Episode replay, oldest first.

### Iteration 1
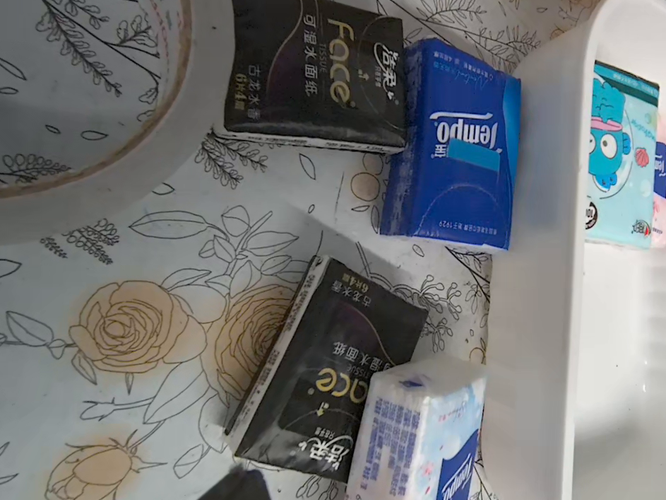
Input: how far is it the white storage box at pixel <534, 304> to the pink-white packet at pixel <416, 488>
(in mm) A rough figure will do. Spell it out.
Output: Seventy-eight millimetres
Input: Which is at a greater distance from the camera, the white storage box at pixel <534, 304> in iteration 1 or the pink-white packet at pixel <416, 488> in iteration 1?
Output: The white storage box

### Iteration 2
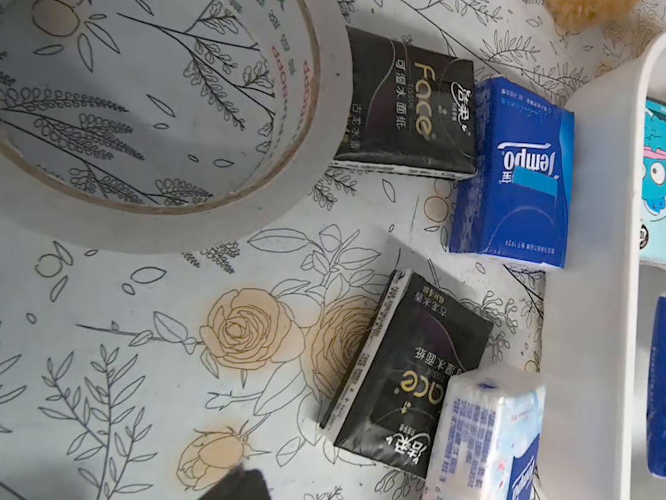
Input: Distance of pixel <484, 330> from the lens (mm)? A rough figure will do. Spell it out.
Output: One hundred ninety-seven millimetres
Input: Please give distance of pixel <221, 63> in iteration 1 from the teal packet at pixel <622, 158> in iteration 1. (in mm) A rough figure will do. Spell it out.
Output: One hundred fifty-three millimetres
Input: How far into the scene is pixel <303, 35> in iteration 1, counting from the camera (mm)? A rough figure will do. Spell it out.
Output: One hundred sixty-two millimetres

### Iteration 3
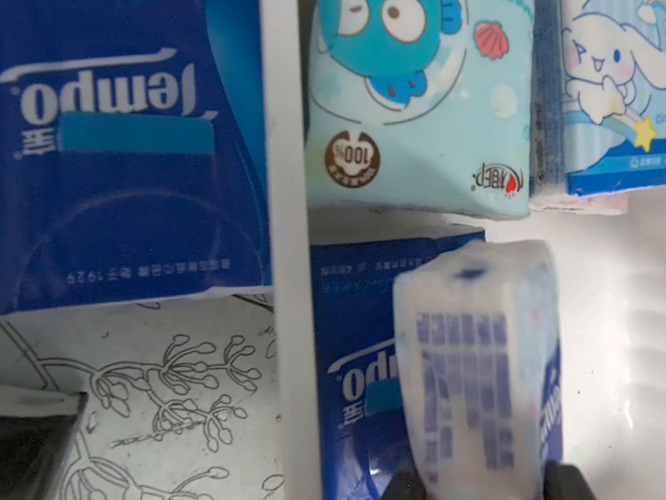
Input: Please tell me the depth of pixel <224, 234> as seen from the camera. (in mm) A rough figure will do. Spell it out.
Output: One hundred twenty-five millimetres
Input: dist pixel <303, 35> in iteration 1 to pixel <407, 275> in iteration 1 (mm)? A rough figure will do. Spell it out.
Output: Ninety-nine millimetres
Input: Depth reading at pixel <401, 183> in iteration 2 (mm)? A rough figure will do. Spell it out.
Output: Two hundred seven millimetres
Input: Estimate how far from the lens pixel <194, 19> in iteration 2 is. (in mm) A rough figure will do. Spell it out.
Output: One hundred eighty-one millimetres
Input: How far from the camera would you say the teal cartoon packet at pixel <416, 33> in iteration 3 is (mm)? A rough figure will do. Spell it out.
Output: Ninety-nine millimetres
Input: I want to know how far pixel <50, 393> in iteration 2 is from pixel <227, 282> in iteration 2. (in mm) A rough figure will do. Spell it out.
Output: Fifty-two millimetres
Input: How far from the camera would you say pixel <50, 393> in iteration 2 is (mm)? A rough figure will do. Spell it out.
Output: One hundred sixty-nine millimetres
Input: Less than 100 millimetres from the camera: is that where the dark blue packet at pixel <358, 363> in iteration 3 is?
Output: No
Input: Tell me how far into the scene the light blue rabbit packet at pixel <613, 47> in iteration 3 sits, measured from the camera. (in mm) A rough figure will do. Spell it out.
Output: One hundred nine millimetres
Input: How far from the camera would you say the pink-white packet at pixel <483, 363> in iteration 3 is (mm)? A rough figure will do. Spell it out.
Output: Seventy-four millimetres
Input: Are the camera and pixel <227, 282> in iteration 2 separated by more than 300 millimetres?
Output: No
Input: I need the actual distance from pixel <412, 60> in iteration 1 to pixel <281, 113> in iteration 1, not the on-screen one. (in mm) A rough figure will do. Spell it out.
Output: Sixty millimetres
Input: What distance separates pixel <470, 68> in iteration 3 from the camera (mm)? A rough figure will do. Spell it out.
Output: One hundred one millimetres
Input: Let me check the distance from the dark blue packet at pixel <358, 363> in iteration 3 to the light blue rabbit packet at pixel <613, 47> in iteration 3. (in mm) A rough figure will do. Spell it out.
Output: One hundred three millimetres
